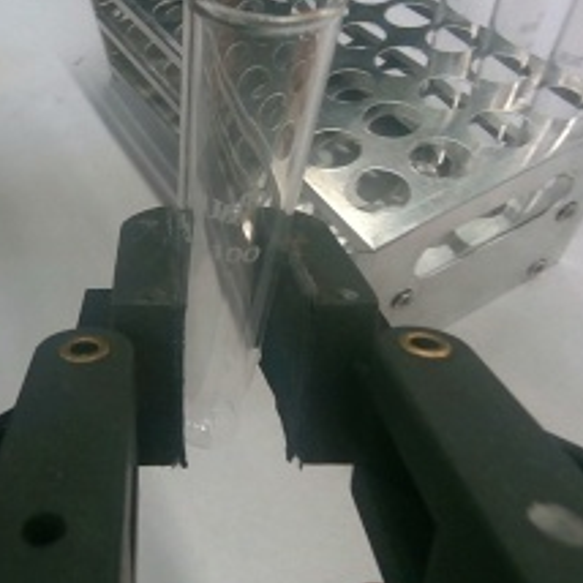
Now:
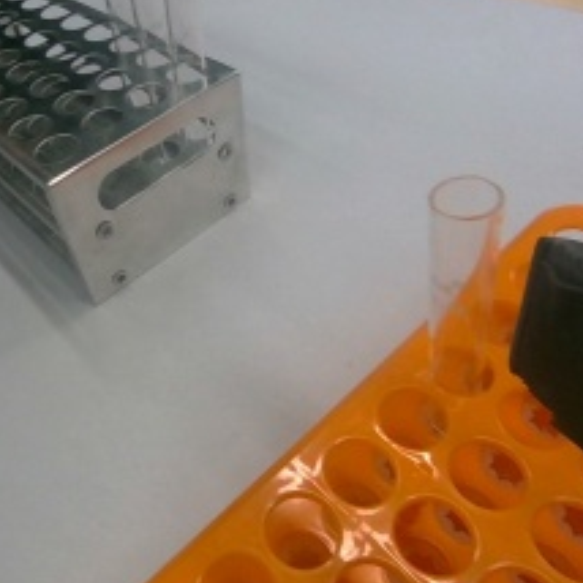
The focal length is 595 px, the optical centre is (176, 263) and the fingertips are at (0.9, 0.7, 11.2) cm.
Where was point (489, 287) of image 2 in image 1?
out of view
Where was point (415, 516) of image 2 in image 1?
out of view
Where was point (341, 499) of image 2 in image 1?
out of view
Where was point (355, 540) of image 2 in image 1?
out of view
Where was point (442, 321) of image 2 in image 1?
out of view
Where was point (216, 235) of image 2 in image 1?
[511, 307]
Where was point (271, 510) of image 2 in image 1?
out of view
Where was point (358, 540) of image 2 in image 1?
out of view
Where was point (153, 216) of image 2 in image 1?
[456, 284]
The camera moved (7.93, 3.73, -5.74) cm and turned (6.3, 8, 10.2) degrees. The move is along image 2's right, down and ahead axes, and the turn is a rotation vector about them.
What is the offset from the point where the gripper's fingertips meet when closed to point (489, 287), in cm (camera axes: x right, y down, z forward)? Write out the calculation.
In image 1: out of view, so can't triangulate
Depth ≈ 14.2 cm
Right of the camera = (x - centre x) × depth / focal length = (489 - 176) × 14.2 / 595 = 7.5 cm
Down from the camera = (y - centre y) × depth / focal length = (287 - 263) × 14.2 / 595 = 0.6 cm
Offset = (right, down, depth) - fingertips = (7.5, 0.6, 14.2) - (0.9, 0.7, 11.2) = (6.6, -0.1, 3.0) cm
Between the fingers? no
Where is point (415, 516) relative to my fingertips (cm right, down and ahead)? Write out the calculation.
In image 1: out of view, so can't triangulate
Depth ≈ 14.9 cm
Right of the camera = (x - centre x) × depth / focal length = (415 - 176) × 14.9 / 595 = 6.0 cm
Down from the camera = (y - centre y) × depth / focal length = (516 - 263) × 14.9 / 595 = 6.3 cm
Offset = (right, down, depth) - fingertips = (6.0, 6.3, 14.9) - (0.9, 0.7, 11.2) = (5.1, 5.6, 3.7) cm
Between the fingers? no
